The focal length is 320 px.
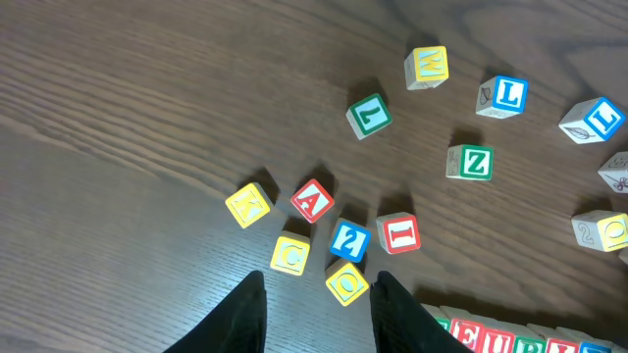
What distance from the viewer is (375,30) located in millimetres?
317

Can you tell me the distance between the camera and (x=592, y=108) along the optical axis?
11.43 inches

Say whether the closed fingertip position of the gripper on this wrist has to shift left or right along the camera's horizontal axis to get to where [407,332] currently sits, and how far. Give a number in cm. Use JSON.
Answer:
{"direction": "right", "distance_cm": 1.9}

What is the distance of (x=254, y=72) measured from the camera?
31.4 cm

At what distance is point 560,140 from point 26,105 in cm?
53.3

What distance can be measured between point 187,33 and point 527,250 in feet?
1.32

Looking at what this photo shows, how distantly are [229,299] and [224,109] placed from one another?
26.6 cm

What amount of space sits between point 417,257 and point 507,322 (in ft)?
0.36

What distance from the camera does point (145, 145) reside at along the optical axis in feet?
1.02

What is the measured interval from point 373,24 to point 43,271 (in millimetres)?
406

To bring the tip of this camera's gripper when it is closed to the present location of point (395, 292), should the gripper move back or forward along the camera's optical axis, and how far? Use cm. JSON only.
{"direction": "back", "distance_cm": 1.8}

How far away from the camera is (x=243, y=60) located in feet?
1.03

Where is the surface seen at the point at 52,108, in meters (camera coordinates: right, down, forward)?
(-0.258, -0.067, 0.309)

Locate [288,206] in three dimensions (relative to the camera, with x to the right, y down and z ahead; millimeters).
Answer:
(-26, 29, 314)

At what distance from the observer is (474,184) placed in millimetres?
318

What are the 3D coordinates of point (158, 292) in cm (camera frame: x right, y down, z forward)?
(-15.4, 11.4, 31.1)

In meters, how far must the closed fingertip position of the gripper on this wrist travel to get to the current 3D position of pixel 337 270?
0.20

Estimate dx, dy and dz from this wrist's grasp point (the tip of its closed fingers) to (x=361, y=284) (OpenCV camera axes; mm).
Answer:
(42, 63, 190)

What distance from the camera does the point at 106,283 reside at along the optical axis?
30.9 cm

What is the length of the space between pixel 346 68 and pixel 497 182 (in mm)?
189

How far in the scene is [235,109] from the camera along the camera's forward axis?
12.33 inches

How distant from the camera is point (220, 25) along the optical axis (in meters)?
0.31
